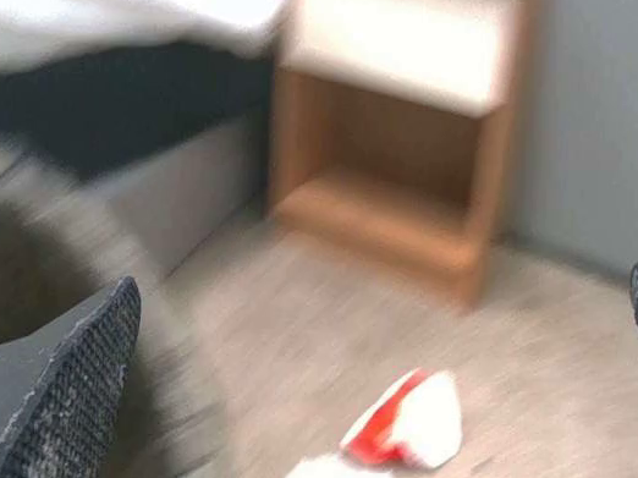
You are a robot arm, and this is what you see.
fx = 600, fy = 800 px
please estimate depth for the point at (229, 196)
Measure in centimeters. It's roughly 108.4 cm from the lens.
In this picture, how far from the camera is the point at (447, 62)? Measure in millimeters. 915 mm or so.
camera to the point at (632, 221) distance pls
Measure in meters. 1.124 m.
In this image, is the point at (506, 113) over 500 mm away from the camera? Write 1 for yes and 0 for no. 1
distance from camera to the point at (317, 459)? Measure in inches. Maybe 28.1 in.
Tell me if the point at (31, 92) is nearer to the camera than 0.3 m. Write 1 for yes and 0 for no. 0
